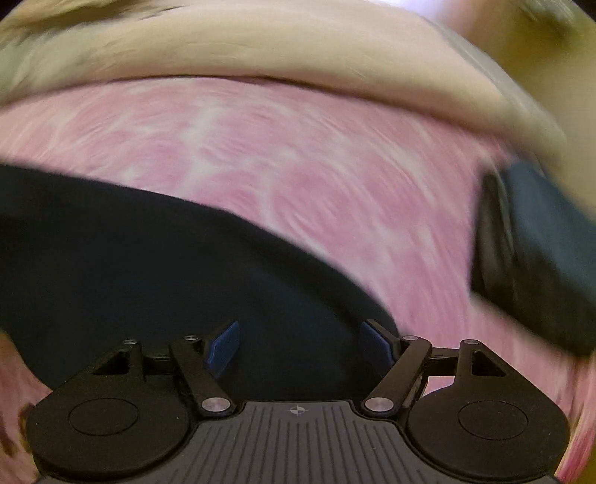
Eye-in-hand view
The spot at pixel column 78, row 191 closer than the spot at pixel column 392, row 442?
nope
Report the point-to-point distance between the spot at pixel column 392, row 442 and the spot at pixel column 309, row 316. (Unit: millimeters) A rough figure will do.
about 208 millimetres
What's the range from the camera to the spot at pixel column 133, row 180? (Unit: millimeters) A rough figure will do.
about 305 millimetres
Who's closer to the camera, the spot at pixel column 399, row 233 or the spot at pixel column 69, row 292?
the spot at pixel column 69, row 292
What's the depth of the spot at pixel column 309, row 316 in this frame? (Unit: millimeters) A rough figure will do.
about 253 millimetres
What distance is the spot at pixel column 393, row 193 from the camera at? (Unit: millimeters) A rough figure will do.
about 358 millimetres
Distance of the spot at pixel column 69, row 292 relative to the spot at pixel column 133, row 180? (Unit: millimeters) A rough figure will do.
about 165 millimetres
